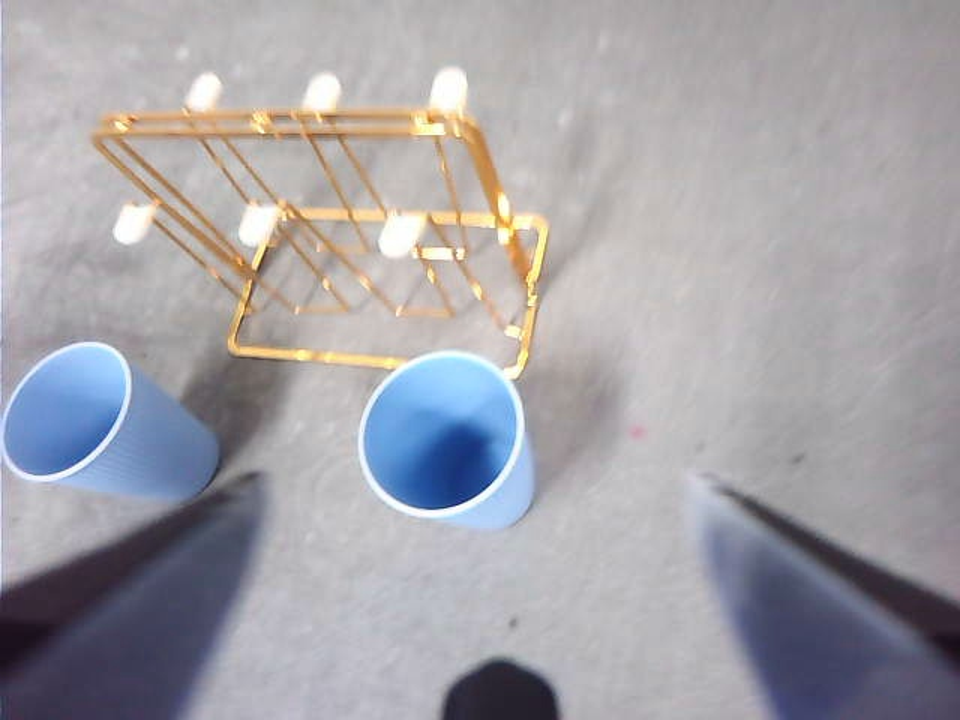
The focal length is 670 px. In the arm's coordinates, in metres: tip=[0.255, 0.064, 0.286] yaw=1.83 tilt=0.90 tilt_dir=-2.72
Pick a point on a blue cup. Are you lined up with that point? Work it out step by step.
Blue cup: at (87, 423)
Going straight down, the gripper lands at: (589, 648)
Error right in the picture ≈ -0.303 m
Error up in the picture ≈ 0.130 m
Picture right, in the arm's axes = (cos(yaw), sin(yaw)) = (cos(1.83), sin(1.83)) = (-0.256, 0.967)
Picture up, in the arm's axes = (-sin(yaw), cos(yaw)) = (-0.967, -0.256)
Move = error right · picture right + error up · picture up = -0.303 · (-0.256, 0.967) + 0.130 · (-0.967, -0.256) = (-0.048, -0.326) m
New position = tip + move = (0.255, 0.064) + (-0.048, -0.326) = (0.207, -0.262) m
Distance to move = √((-0.048)² + (-0.326)²) = 0.330 m
Lined up (within 0.02 m)? 0.330 ≥ 0.02, so no
